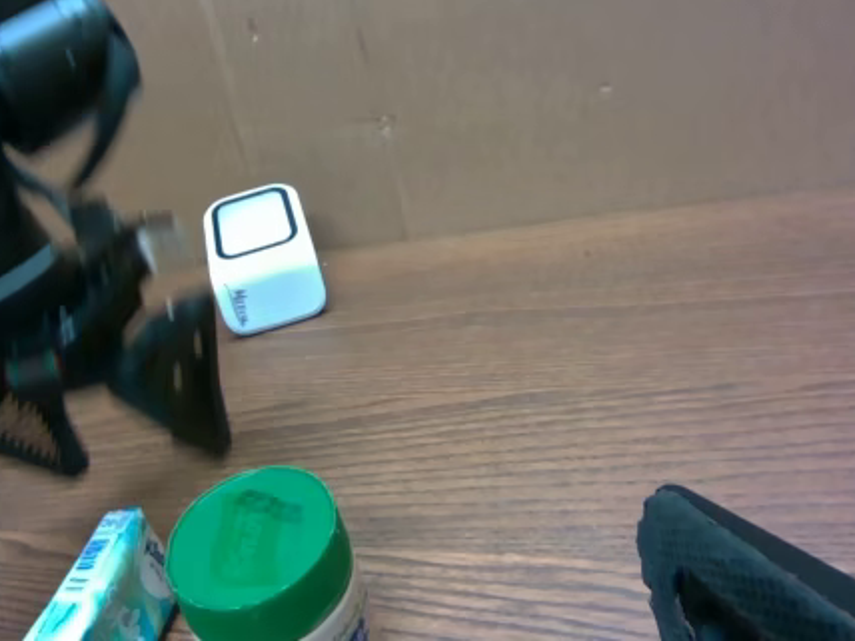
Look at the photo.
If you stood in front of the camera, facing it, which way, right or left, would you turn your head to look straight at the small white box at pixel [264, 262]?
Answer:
Right.
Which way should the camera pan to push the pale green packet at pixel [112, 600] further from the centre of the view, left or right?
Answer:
Right.
